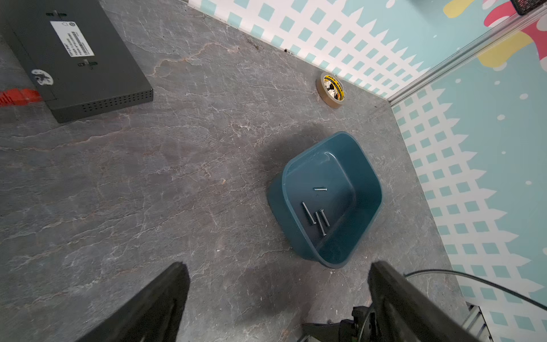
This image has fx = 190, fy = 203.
Query: Report the horizontal and vertical correction that brings the gripper in line with the black box at pixel column 61, row 36. Give it in millimetres. Answer in a sentence.
Result: Move 239 millimetres to the left and 113 millimetres up to align with the black box at pixel column 61, row 36.
